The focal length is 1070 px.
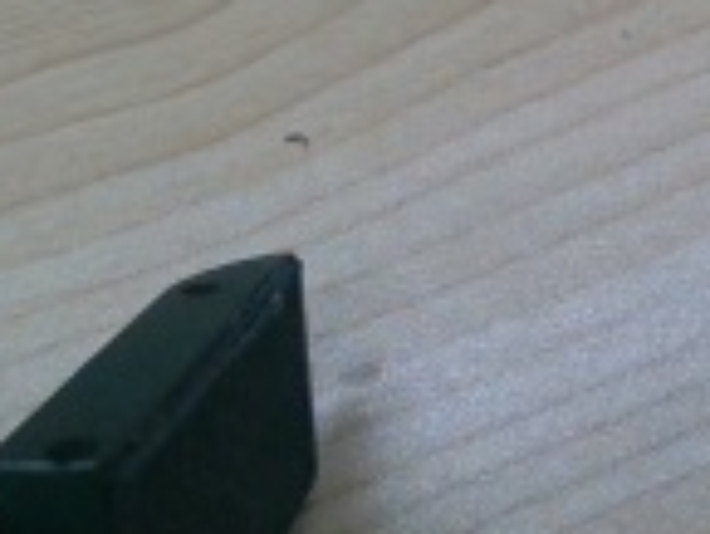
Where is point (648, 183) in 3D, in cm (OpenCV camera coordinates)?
(3.4, -1.0, 12.0)

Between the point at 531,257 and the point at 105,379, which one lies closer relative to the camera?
the point at 105,379

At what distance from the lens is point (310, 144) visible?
0.131 metres

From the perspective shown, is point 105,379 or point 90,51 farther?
point 90,51

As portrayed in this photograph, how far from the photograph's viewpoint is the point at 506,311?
0.381 ft

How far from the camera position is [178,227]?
0.420 feet

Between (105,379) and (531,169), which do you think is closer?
(105,379)

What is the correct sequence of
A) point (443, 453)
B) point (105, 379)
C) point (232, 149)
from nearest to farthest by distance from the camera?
point (105, 379) < point (443, 453) < point (232, 149)

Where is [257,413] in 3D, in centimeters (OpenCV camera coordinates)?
(-0.7, 1.1, 8.4)

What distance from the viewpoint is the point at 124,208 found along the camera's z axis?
13.1cm

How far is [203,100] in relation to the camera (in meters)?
0.136

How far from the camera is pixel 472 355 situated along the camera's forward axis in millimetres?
115

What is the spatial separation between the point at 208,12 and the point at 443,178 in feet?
0.132

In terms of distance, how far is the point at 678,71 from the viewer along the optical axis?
12.7cm

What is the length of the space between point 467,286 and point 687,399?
0.027 meters

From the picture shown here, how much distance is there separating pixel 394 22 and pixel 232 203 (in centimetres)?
3.2

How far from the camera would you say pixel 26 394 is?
122 mm

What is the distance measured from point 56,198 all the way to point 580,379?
0.064 metres

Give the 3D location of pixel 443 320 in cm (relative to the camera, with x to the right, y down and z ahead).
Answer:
(1.0, 0.6, 11.7)

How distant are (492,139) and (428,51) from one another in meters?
0.016

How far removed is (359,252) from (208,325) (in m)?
0.043

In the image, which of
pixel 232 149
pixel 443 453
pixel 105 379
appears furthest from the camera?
pixel 232 149

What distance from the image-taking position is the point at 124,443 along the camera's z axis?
67 millimetres
